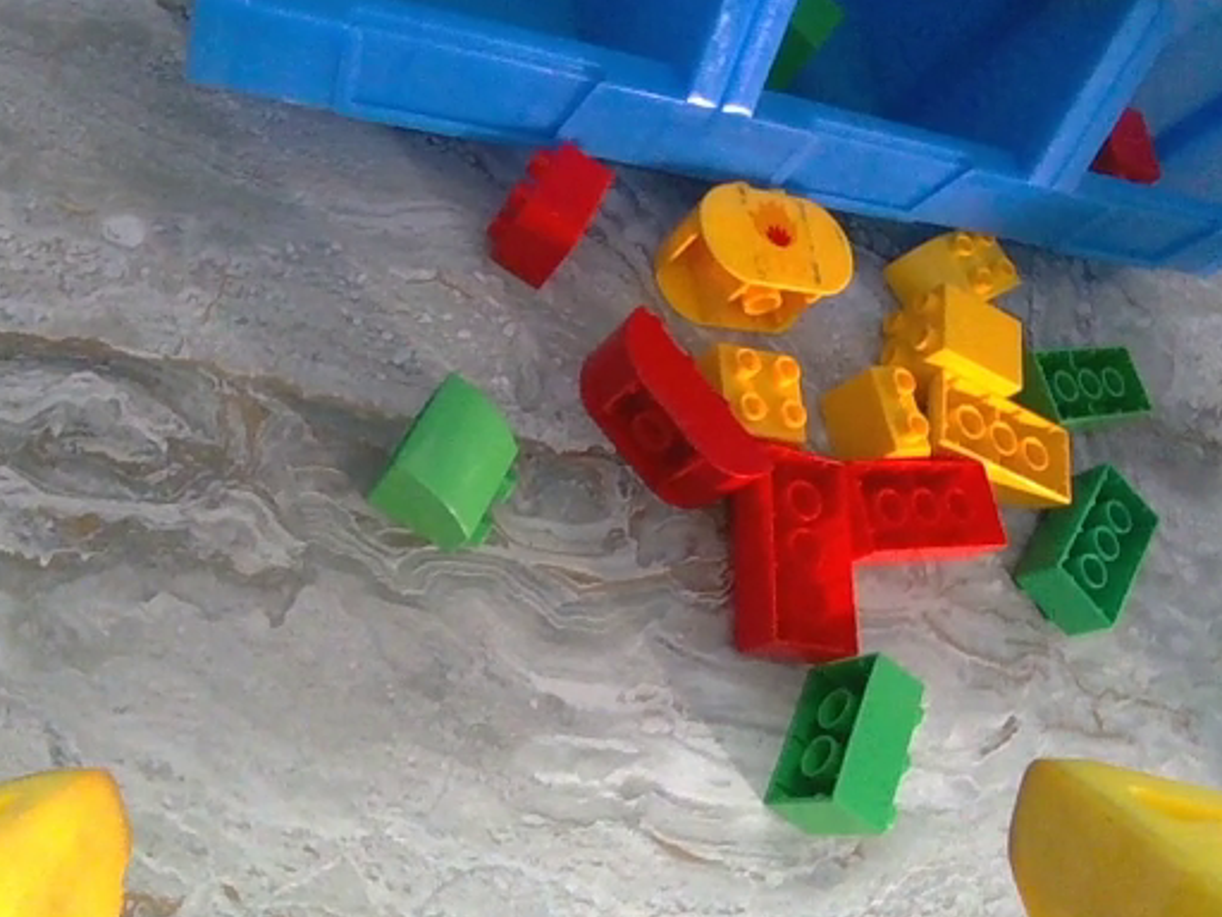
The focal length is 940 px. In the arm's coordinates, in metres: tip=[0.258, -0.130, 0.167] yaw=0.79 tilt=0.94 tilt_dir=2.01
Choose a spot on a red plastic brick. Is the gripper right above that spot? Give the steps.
Red plastic brick: at (669, 423)
Where the gripper would land: (289, 855)
Error right in the image ≈ 0.093 m
Error up in the image ≈ 0.120 m
Image right, in the arm's axes = (cos(yaw), sin(yaw)) = (cos(0.79), sin(0.79)) = (0.704, 0.710)
Image up, in the arm's axes = (-sin(yaw), cos(yaw)) = (-0.710, 0.704)
Move = error right × image right + error up × image up = 0.093 × (0.704, 0.710) + 0.120 × (-0.710, 0.704) = (-0.020, 0.151) m
Goal = tip + move = (0.258, -0.130) + (-0.020, 0.151) = (0.238, 0.021) m
Distance to move = √((-0.020)² + 0.151²) = 0.152 m
Lined up (within 0.02 m)? 0.152 ≥ 0.02, so no
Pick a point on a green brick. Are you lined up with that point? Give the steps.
Green brick: at (1089, 548)
Where the gripper would land: (289, 855)
Error right in the image ≈ 0.280 m
Error up in the image ≈ 0.110 m
Image right, in the arm's axes = (cos(yaw), sin(yaw)) = (cos(0.79), sin(0.79)) = (0.704, 0.710)
Image up, in the arm's axes = (-sin(yaw), cos(yaw)) = (-0.710, 0.704)
Move = error right × image right + error up × image up = 0.280 × (0.704, 0.710) + 0.110 × (-0.710, 0.704) = (0.119, 0.276) m
Goal = tip + move = (0.258, -0.130) + (0.119, 0.276) = (0.377, 0.146) m
Distance to move = √(0.119² + 0.276²) = 0.301 m
Lined up (within 0.02 m)? 0.301 ≥ 0.02, so no
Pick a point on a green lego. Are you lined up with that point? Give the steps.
Green lego: at (843, 758)
Where the gripper would land: (289, 855)
Error right in the image ≈ 0.148 m
Error up in the image ≈ 0.027 m
Image right, in the arm's axes = (cos(yaw), sin(yaw)) = (cos(0.79), sin(0.79)) = (0.704, 0.710)
Image up, in the arm's axes = (-sin(yaw), cos(yaw)) = (-0.710, 0.704)
Move = error right × image right + error up × image up = 0.148 × (0.704, 0.710) + 0.027 × (-0.710, 0.704) = (0.085, 0.124) m
Goal = tip + move = (0.258, -0.130) + (0.085, 0.124) = (0.343, -0.006) m
Distance to move = √(0.085² + 0.124²) = 0.150 m
Lined up (within 0.02 m)? 0.150 ≥ 0.02, so no
